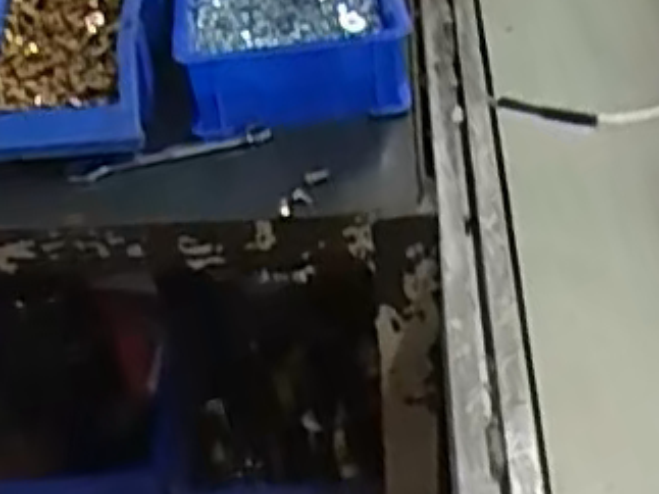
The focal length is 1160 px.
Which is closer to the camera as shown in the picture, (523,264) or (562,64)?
(523,264)

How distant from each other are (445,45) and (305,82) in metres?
0.151

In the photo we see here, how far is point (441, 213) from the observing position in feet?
2.191

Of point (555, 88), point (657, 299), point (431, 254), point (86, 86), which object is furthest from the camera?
point (555, 88)

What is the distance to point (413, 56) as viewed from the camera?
76.5cm

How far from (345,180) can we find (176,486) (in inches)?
15.63

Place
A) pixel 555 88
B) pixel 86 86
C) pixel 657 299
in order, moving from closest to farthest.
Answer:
pixel 657 299 → pixel 86 86 → pixel 555 88

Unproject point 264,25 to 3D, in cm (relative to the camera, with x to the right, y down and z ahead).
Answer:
(-4.4, -15.1, 78.5)

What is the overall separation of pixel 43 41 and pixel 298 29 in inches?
6.76

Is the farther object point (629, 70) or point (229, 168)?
point (629, 70)

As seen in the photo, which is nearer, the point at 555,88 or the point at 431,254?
the point at 431,254

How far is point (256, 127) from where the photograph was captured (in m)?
0.728

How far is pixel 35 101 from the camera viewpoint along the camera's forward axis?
28.86 inches

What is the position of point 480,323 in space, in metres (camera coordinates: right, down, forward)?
(0.081, 0.041, 0.628)

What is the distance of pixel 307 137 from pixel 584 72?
24.4 centimetres

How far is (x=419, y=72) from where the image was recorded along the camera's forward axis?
770 mm

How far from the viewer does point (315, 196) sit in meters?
0.694

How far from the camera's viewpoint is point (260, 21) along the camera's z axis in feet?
2.579

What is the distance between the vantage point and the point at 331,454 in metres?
0.974

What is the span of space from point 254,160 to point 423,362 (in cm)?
16.8

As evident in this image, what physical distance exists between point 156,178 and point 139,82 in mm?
63

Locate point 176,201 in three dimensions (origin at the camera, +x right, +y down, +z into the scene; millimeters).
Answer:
(-97, -29, 738)

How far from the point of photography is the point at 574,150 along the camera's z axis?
0.656 meters
